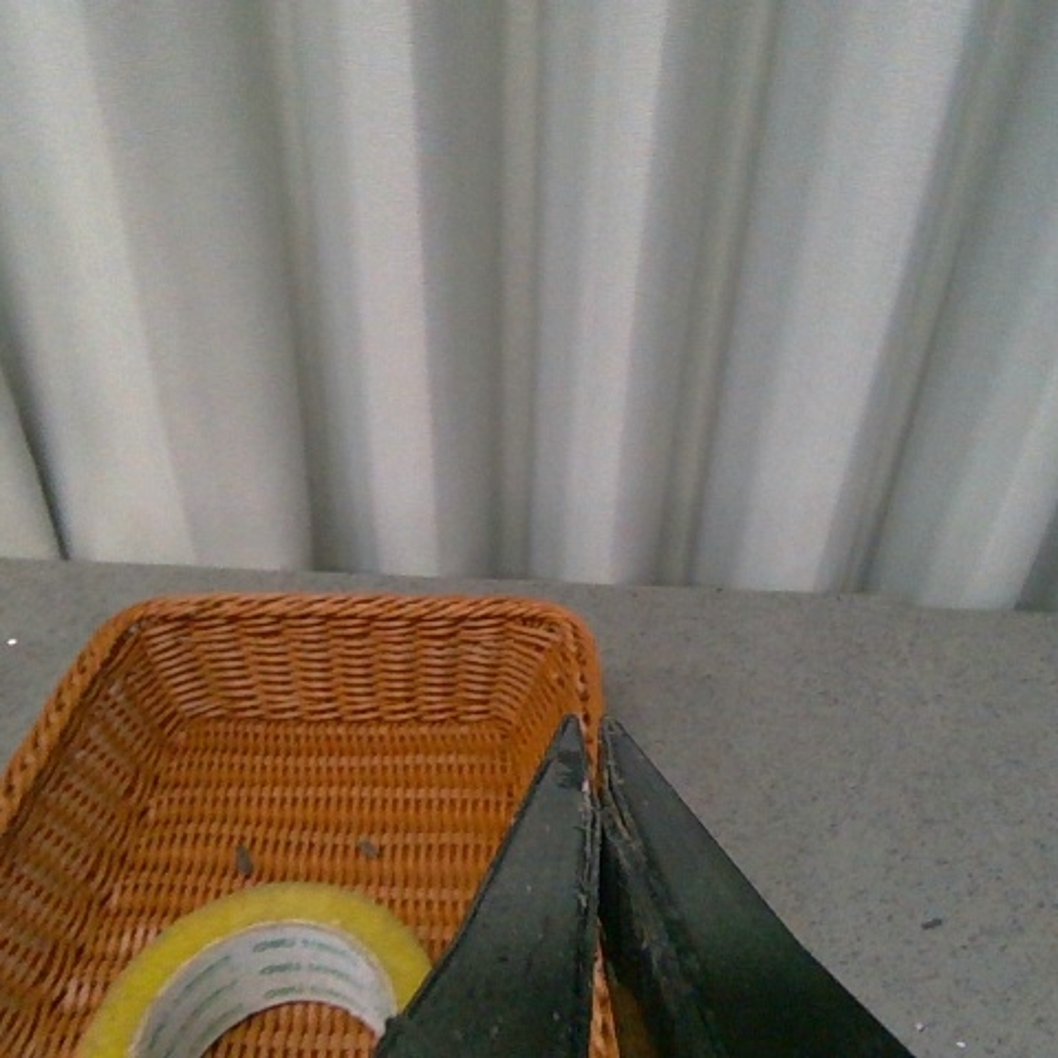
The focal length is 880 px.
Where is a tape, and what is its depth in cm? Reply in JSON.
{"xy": [265, 981], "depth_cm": 31.6}
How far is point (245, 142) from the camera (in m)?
0.46
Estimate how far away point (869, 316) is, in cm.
47.9
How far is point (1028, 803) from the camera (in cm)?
43.0
